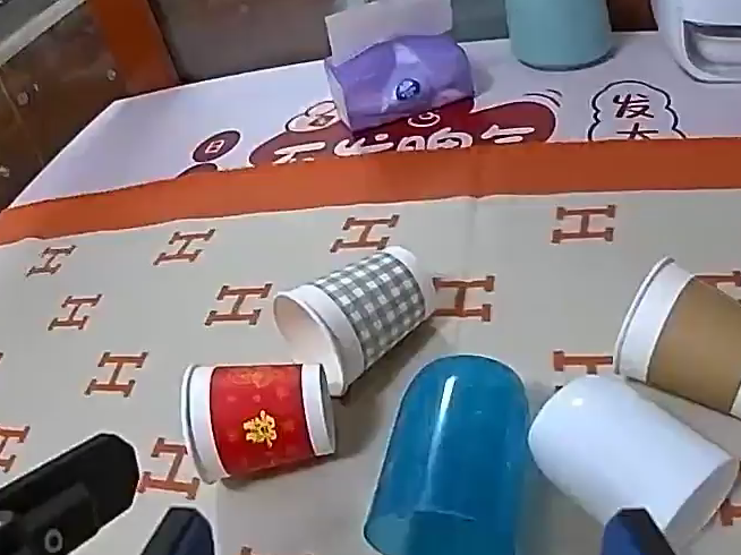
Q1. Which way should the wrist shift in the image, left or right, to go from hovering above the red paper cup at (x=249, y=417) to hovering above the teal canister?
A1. right

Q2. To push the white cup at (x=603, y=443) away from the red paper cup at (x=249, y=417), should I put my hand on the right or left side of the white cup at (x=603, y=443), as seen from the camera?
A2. left

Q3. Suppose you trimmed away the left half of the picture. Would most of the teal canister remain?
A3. yes

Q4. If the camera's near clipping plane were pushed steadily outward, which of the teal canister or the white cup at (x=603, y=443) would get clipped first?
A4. the white cup

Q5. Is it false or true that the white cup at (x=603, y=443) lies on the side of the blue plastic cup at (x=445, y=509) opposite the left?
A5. true

